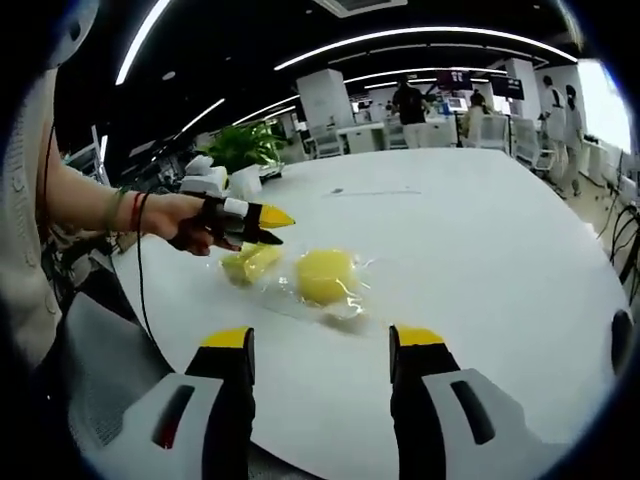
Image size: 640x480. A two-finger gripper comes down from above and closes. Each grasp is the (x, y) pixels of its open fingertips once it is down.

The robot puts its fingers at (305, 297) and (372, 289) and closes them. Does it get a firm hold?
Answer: No

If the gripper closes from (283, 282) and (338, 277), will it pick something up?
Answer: No

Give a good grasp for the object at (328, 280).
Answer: [[295, 293], [358, 286]]

